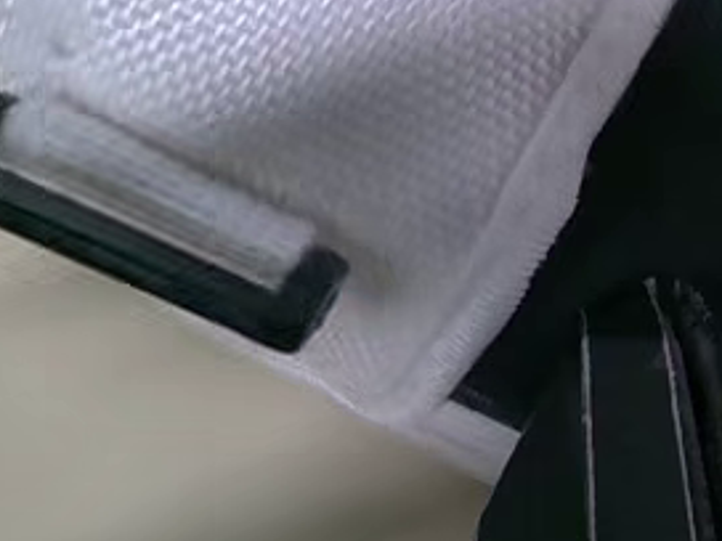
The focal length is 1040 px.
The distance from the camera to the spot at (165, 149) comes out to 9 centimetres.
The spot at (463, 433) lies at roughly 9 centimetres from the camera.
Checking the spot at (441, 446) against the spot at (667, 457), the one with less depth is the spot at (667, 457).
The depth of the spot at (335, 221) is 9 centimetres.
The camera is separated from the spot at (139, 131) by 9 centimetres.
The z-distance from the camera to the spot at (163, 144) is 9 centimetres.
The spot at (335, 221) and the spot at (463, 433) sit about 2 centimetres from each other.
